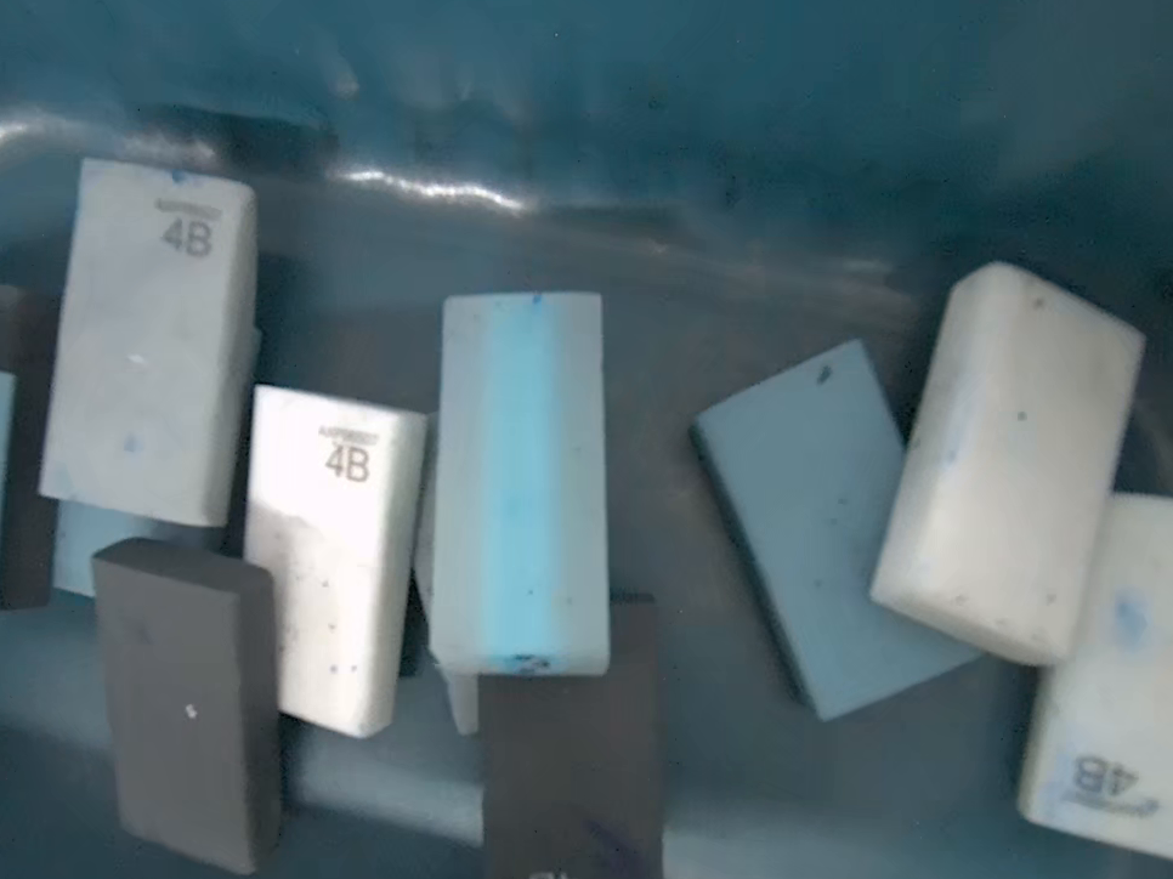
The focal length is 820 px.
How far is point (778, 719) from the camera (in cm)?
12.6
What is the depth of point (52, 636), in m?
0.139
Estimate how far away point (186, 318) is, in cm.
11.3
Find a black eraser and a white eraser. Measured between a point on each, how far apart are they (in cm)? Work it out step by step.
Black eraser: at (177, 600), depth ≈ 11.2 cm
White eraser: at (1020, 423), depth ≈ 10.7 cm
Gap across the image ≈ 11.4 cm
Depth gap = 11.2 - 10.7 = 0.5 cm
Distance = √(gap across the image² + depth gap²) = √(11.4² + 0.5²) = 11.4 cm
